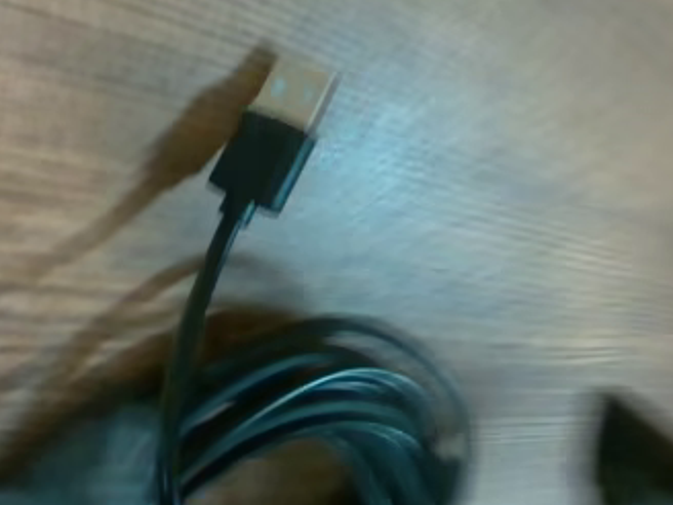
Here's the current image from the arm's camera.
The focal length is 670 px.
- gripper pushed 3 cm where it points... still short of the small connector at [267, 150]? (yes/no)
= yes
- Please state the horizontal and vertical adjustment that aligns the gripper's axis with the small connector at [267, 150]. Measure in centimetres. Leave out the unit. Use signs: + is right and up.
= [-1.8, 2.3]
